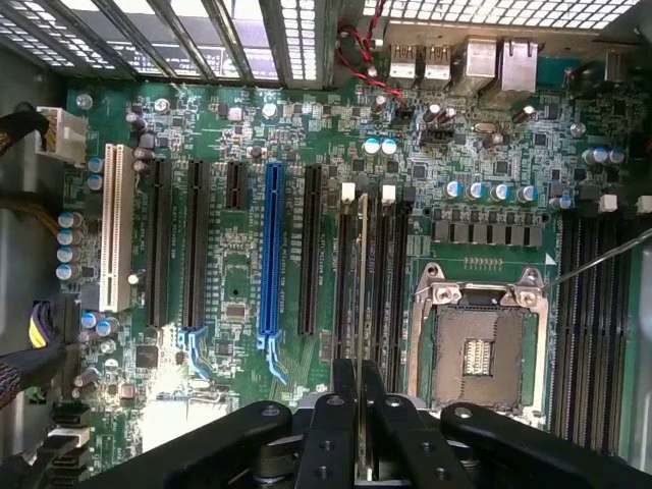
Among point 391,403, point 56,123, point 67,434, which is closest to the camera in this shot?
point 391,403

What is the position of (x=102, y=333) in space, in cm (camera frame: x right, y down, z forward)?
(-11.8, 4.5, 21.0)

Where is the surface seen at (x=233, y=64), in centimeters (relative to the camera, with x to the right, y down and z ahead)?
(-4.5, -9.0, 19.5)

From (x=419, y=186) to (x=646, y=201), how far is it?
0.379 feet

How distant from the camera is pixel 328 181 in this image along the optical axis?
219 millimetres

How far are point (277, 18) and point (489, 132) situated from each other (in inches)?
5.13

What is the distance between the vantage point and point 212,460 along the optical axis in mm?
82

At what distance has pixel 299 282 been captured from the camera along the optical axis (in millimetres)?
220

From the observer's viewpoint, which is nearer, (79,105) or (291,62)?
(291,62)

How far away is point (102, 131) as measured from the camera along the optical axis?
0.709ft

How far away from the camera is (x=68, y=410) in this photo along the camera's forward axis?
0.701 ft

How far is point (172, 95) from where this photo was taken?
8.54 inches

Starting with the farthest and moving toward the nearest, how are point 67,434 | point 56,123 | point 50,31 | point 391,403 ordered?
point 67,434 → point 56,123 → point 50,31 → point 391,403

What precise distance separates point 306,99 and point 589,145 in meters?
0.160

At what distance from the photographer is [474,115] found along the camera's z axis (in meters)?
0.220

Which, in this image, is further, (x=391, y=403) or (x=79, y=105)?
(x=79, y=105)

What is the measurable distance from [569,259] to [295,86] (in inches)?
6.97

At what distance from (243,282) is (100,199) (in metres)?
0.088

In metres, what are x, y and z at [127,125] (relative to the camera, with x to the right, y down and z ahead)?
(-0.107, -0.067, 0.216)

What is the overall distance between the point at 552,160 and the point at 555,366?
11.6cm

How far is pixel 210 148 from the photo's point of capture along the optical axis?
8.58 inches

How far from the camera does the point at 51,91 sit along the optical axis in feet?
0.688

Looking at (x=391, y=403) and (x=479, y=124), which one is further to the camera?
(x=479, y=124)
